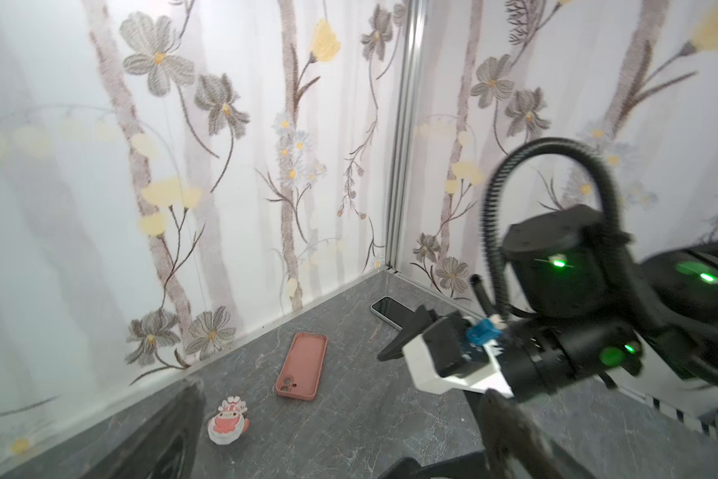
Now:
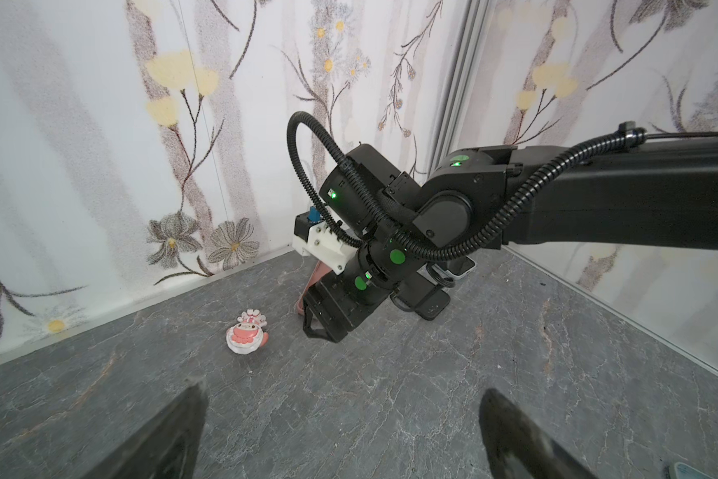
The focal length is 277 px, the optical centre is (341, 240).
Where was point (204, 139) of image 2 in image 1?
[186, 243]
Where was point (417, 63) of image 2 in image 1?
[364, 164]
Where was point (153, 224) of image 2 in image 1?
[134, 323]
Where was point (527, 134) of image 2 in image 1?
[456, 211]
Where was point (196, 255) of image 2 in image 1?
[174, 348]
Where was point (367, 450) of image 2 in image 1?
out of view
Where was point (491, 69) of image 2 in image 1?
[421, 165]
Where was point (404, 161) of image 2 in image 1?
[363, 237]
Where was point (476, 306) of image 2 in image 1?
hidden
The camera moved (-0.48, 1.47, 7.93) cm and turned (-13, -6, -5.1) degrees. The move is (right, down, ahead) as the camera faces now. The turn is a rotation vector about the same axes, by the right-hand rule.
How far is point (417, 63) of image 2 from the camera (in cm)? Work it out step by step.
Same point in image 1: (364, 164)
Lens distortion: small, but non-square pixels can throw off triangulation
Depth by eye ≈ 62.9 cm
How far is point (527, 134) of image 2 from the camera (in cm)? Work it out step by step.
Same point in image 1: (456, 211)
Lens distortion: small
Without the rotation = (456, 211) rotated by (13, 6, 5.1) degrees = (504, 154)
Shift in x = 504 - 527 = -23 px
Pixels from centre = 504 - 341 = 163 px
Depth = (focal length × move right - pixels from centre × move ahead) / shift = (277 × (-0.48) - 163 × 7.93) / (-23) = (-132.96 - 1292.59) / (-23) = -1425.55 / (-23) = 62.0 cm
